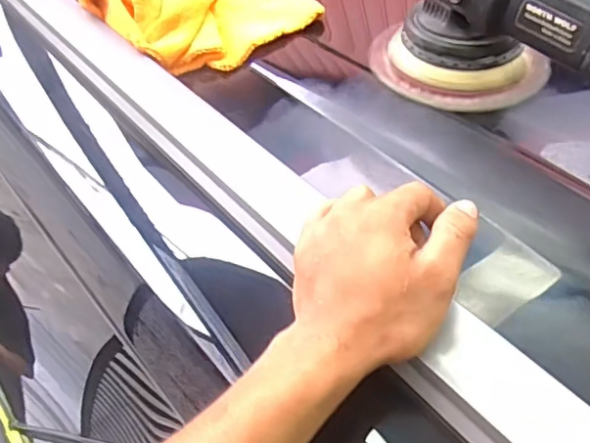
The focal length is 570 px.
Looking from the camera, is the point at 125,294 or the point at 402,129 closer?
the point at 402,129

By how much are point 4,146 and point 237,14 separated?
67.3 cm

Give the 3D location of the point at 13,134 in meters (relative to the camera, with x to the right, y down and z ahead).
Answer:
(-0.514, -0.160, 1.091)

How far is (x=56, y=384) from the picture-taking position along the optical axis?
1.073 metres

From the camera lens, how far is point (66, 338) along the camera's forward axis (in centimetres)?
108.3

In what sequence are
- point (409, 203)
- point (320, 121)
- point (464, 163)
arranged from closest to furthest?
point (409, 203) → point (464, 163) → point (320, 121)

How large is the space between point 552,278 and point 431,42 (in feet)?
0.792

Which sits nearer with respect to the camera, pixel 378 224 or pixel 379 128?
pixel 378 224

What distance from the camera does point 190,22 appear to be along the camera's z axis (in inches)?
23.99

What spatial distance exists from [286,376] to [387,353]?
0.055m

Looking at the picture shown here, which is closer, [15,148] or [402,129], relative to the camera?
[402,129]

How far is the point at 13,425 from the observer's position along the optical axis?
735 mm

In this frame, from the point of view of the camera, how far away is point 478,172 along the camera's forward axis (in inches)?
17.82

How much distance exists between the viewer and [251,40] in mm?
594

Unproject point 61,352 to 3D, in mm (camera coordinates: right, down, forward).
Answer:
(-422, 238, 1071)

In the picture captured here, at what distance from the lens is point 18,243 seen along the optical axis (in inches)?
44.11

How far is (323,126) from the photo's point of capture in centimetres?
51.1

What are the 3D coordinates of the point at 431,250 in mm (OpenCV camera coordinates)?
(73, 16, 302)

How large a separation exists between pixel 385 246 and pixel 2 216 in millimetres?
973

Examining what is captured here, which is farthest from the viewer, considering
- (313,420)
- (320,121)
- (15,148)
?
(15,148)

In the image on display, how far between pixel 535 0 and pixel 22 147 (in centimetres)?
95.9

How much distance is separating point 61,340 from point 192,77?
68.0 cm

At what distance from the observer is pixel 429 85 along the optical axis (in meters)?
0.517
